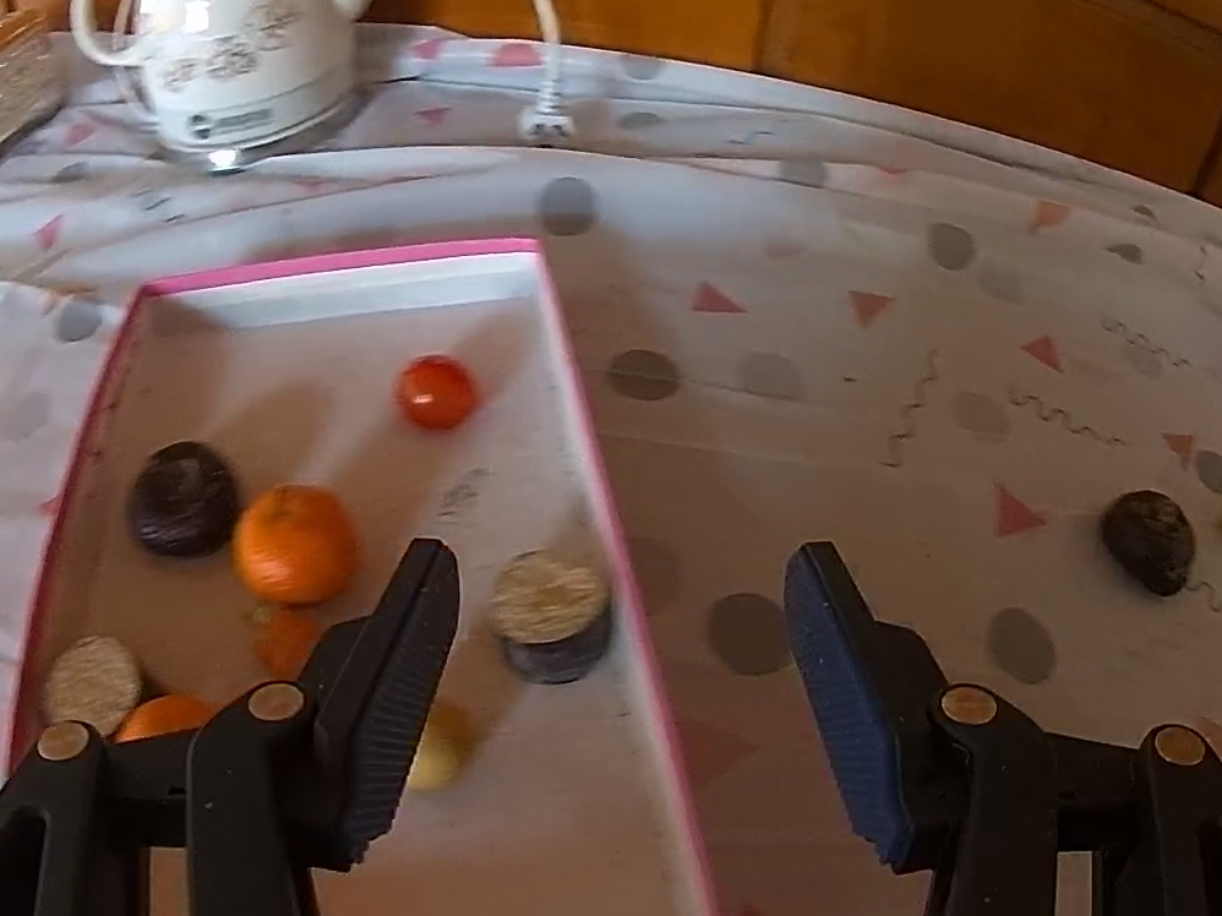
### Rebuilding this photo as paper cutout layers, should the white electric kettle be placed behind the dark brown fruit at pixel [1149, 540]?
a: yes
b: no
a

### Would shifting the red tomato at pixel [436, 390] a little to the right in the picture bring it closer to the white electric kettle there?
a: yes
b: no
b

### Someone behind the camera has a finger on the white electric kettle. Should I tell them to slide it left or right to reach the red tomato at pixel [436, 390]?
a: left
b: right
b

### In a nearest-first ordering of the white electric kettle and the dark purple fruit at pixel [185, 497] by distance from the camera, would placing the dark purple fruit at pixel [185, 497] second be wrong or correct?
a: wrong
b: correct
a

### If a robot misplaced the dark purple fruit at pixel [185, 497] onto the dark brown fruit at pixel [1149, 540]'s location, which direction in the image fixes it, left or right?
a: left
b: right
a

### If this image loads line by line from the top down, which of the white electric kettle or the red tomato at pixel [436, 390] appears on screen first?
a: the red tomato
b: the white electric kettle
b

